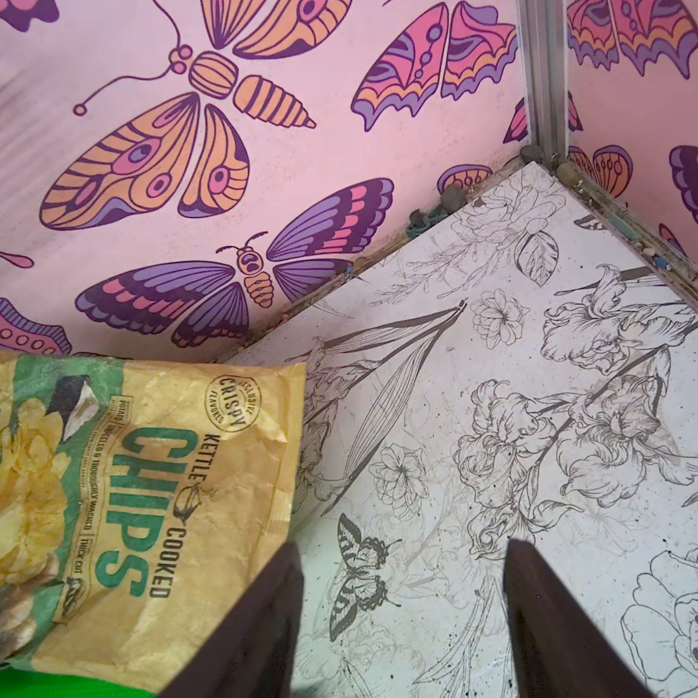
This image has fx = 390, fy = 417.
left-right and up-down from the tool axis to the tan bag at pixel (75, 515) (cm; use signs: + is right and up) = -23, -13
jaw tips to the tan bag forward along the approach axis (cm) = 12
